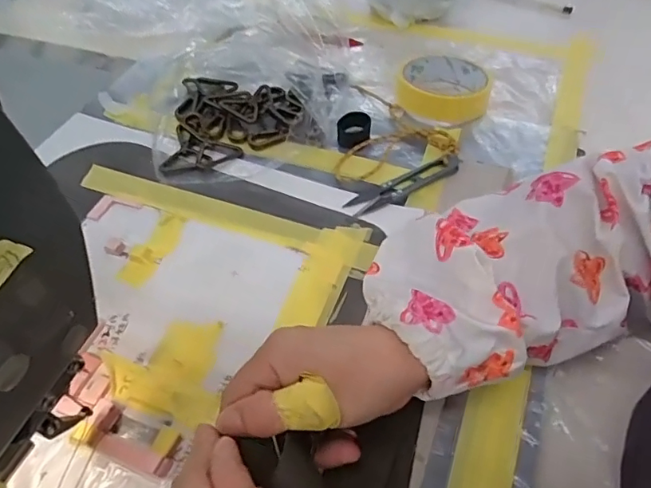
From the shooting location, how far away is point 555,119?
455mm

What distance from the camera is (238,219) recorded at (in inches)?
15.69

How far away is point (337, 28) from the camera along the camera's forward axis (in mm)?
566

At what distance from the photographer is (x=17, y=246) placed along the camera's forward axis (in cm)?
16.4

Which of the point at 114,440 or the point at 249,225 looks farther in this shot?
the point at 249,225

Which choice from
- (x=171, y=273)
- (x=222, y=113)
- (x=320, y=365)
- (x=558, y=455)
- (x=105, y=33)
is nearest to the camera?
(x=320, y=365)

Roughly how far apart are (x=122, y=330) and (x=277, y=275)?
0.11m

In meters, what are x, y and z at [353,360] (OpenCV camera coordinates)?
(0.014, 0.057, 0.249)

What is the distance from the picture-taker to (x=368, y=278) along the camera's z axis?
29.4cm

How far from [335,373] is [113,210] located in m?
0.26

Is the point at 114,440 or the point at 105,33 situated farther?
the point at 105,33

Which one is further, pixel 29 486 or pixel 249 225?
pixel 249 225

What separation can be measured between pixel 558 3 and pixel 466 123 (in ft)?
0.90

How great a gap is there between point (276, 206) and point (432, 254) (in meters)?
0.16

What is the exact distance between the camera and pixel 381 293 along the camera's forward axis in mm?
281

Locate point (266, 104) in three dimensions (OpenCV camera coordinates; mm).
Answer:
(-54, -129, 475)

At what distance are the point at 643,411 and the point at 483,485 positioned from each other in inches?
3.73

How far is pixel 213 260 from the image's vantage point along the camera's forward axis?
14.91 inches

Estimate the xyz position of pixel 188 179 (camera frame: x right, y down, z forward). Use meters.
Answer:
(-0.112, -0.053, 0.430)

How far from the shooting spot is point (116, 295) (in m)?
0.36

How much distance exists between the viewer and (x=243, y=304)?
0.35m

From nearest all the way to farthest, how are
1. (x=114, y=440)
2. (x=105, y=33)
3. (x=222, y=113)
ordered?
(x=114, y=440) < (x=222, y=113) < (x=105, y=33)

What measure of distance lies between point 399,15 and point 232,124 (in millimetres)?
239
